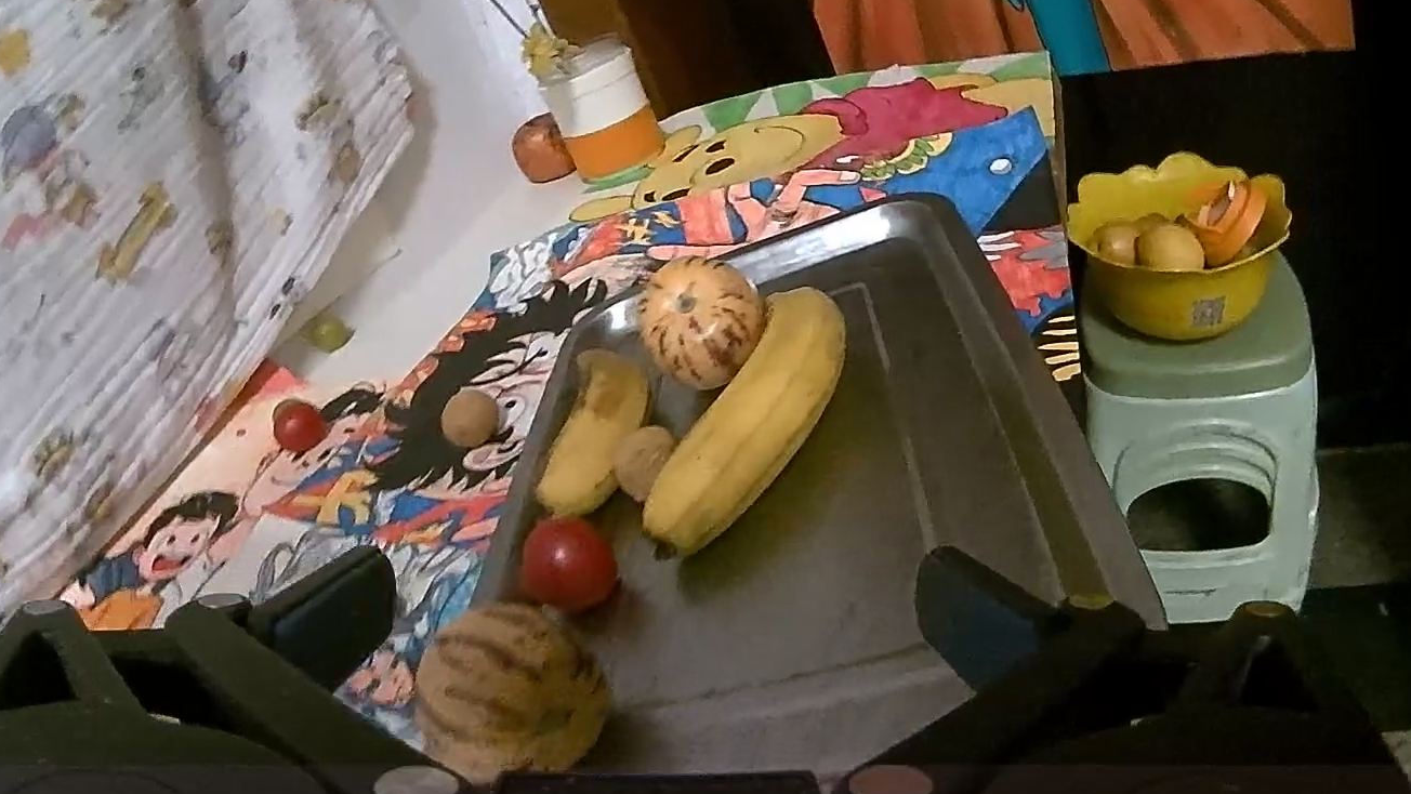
Question: Which is nearer to bumping into the bottom border of the picture: the striped melon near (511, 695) or the yellow banana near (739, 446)?
Answer: The striped melon.

Question: If a visual-servo error is the striped melon's pixel position minus the yellow banana's, does the x part of that error point left or right?
Answer: Left.

